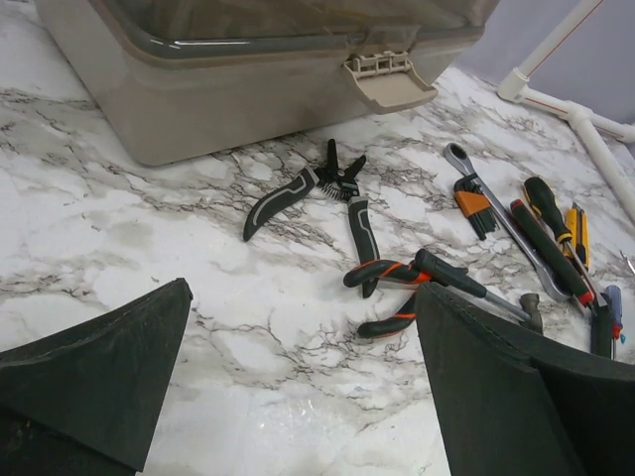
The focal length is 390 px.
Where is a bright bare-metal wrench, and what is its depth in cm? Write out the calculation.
Position in the image: (454, 154)
Opposite edges: (448, 144), (564, 300)
Size in pixels = √((564 − 448)² + (300 − 144)²) = 194 px
Real size ≈ 22.9 cm
Depth = focal length × real size / size in pixels = 390 × 22.9 / 194 = 46.0 cm
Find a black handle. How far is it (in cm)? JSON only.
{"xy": [283, 197], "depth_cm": 33.4}
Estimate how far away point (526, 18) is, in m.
0.620
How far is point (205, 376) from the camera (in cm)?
24.2
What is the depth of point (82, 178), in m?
0.276
